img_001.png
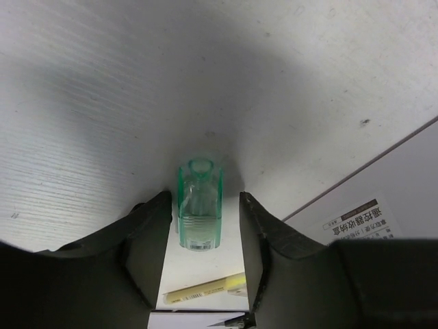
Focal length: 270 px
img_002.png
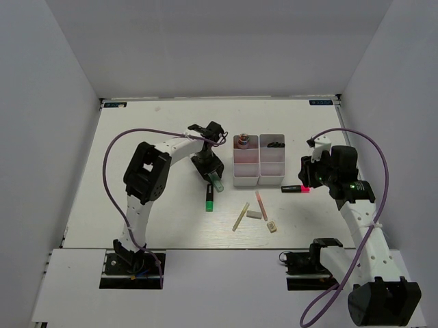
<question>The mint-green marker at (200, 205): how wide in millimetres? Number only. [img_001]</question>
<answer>23</answer>
